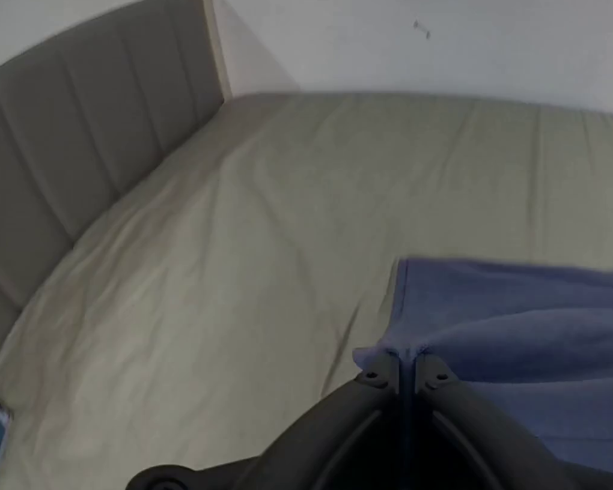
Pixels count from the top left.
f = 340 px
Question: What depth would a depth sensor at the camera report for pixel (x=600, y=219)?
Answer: ~368 millimetres

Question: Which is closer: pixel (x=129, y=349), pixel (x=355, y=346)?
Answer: Pixel (x=355, y=346)

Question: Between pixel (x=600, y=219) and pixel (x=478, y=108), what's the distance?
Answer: ~427 millimetres

